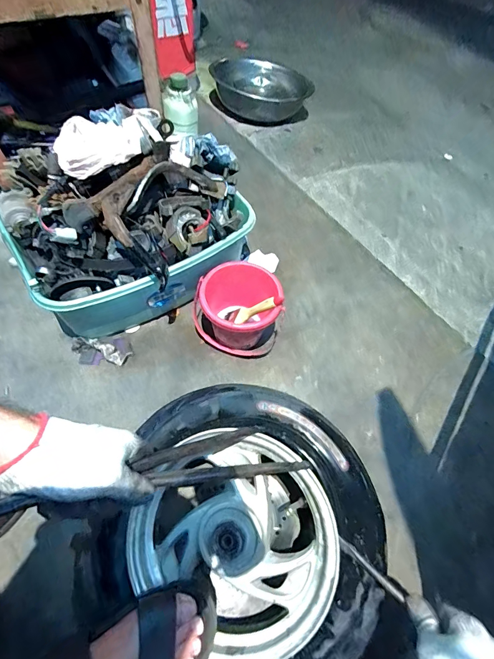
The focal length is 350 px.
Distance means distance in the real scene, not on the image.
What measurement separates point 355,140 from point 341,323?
89.4cm

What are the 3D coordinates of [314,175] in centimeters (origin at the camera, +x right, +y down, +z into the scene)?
(21.1, -48.0, 109.1)

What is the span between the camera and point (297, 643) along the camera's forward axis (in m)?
0.405

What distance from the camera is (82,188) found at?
57.2 cm

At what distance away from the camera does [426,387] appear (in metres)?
0.718

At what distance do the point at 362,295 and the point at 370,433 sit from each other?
1.063 ft

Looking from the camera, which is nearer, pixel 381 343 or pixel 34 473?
pixel 34 473

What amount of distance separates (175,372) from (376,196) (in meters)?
0.838

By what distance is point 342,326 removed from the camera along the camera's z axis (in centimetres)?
77.5

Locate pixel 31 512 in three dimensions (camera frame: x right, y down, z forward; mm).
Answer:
(-345, 292, 559)

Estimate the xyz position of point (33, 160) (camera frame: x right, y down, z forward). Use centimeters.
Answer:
(-38.0, -30.2, 62.3)

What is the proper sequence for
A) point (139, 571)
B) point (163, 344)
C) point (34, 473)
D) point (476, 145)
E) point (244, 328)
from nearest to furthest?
point (34, 473)
point (139, 571)
point (244, 328)
point (163, 344)
point (476, 145)

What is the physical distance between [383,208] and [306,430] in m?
0.853

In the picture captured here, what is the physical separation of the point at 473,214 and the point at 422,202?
0.707ft

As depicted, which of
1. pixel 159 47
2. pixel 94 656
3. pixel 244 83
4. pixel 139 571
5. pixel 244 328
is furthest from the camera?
pixel 244 83

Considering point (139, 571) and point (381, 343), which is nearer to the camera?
point (139, 571)

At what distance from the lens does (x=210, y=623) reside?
1.384 feet

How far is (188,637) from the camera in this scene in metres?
0.405

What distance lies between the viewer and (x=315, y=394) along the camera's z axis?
682 millimetres

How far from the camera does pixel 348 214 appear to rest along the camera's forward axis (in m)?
1.007

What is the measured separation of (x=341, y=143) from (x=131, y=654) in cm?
142.7

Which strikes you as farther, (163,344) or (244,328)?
(163,344)

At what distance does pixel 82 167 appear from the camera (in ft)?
1.784
